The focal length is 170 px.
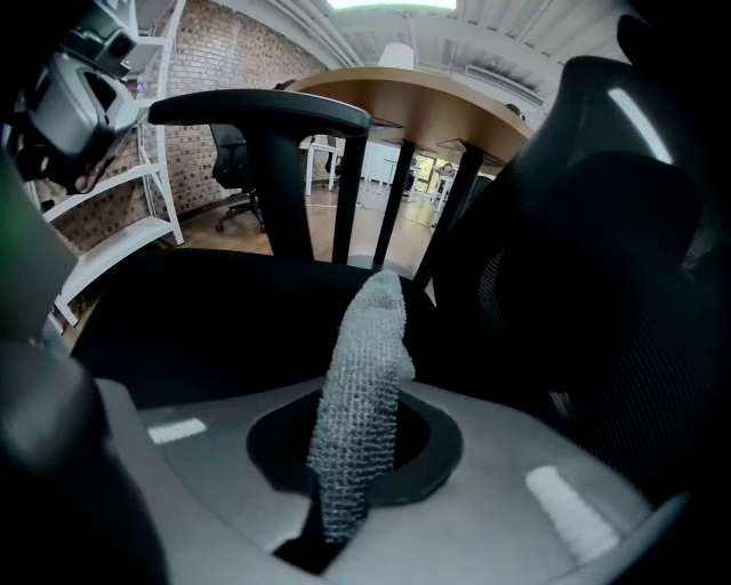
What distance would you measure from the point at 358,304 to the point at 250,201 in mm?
1700

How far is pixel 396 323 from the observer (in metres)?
0.091

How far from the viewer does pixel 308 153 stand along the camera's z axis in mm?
1946

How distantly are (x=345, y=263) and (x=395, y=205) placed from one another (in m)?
0.447

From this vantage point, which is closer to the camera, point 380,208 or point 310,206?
point 310,206

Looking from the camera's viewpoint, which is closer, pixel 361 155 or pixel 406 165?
pixel 361 155

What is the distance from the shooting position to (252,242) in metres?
1.086

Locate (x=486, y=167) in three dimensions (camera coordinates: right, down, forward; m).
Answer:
(0.501, -0.495, 0.522)

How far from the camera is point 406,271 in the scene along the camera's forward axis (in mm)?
1189

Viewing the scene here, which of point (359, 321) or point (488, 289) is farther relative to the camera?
point (488, 289)

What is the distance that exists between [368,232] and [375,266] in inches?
25.45

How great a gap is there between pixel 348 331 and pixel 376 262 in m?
1.062

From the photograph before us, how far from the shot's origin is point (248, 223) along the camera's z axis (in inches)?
51.46

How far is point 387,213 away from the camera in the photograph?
925 millimetres

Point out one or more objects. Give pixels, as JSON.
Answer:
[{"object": "grey waffle-weave cloth", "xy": [366, 344]}]

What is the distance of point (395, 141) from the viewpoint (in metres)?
0.656

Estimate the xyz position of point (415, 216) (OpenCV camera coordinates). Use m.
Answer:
(0.818, -1.132, 2.499)

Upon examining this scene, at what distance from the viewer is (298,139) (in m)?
0.141
